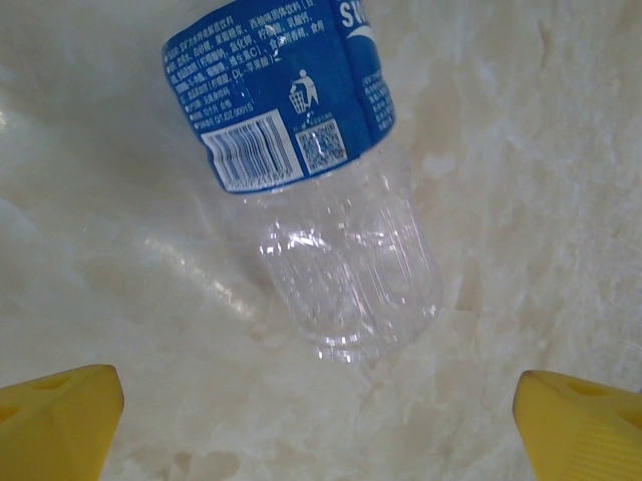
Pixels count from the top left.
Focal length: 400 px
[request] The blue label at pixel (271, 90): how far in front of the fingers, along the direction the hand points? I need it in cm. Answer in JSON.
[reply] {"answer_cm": 3.6}
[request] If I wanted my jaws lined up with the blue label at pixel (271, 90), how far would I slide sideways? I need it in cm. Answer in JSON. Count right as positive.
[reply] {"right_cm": -1.2}
